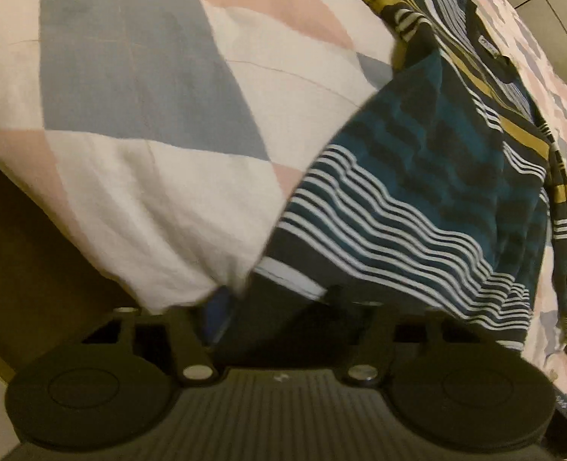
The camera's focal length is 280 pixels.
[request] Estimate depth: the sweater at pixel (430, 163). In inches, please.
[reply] About 7.9 in from the camera.
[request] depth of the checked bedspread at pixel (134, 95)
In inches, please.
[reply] About 5.1 in from the camera.
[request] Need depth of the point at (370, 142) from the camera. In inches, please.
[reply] Approximately 7.0 in.
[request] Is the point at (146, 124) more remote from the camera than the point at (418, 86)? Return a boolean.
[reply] False
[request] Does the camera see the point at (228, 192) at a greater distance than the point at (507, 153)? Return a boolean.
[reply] False
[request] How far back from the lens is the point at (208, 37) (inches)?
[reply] Estimated at 5.8 in.
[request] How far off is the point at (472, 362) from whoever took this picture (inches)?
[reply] That's 2.2 in.
